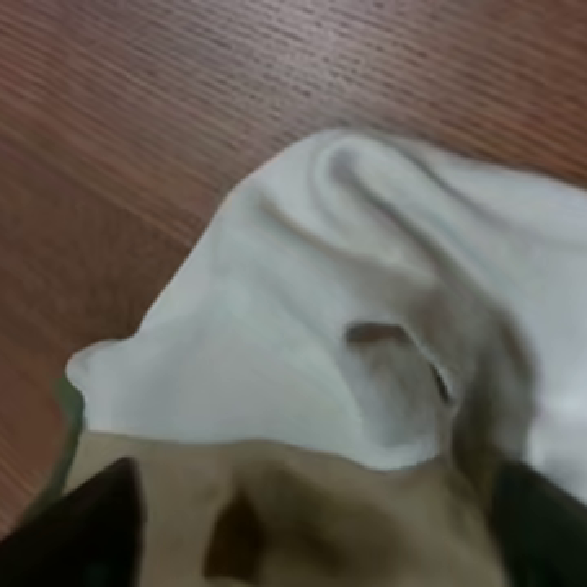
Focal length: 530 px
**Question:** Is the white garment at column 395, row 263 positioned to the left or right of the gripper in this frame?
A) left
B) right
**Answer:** B) right

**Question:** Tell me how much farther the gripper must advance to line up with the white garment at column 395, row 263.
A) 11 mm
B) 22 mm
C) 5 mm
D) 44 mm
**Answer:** D) 44 mm

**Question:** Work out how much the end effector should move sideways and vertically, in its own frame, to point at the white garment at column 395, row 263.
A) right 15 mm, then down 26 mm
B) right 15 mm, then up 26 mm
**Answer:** B) right 15 mm, then up 26 mm

